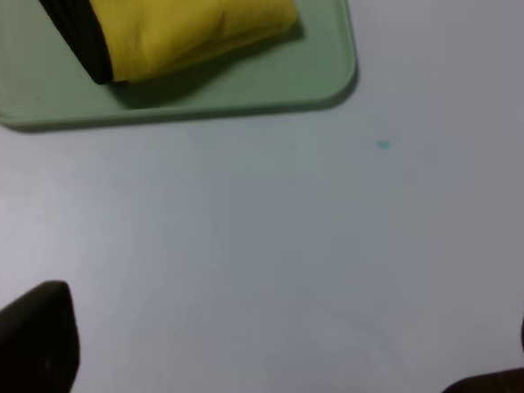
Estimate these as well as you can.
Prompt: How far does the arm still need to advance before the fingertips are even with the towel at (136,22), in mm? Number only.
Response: 245

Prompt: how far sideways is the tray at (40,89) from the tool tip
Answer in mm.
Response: 161 left

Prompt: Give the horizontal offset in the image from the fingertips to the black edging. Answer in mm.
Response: 131 left

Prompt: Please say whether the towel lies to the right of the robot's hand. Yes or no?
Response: No

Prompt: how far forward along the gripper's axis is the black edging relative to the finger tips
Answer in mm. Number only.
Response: 251

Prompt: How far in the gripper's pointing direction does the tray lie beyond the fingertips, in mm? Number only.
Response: 259

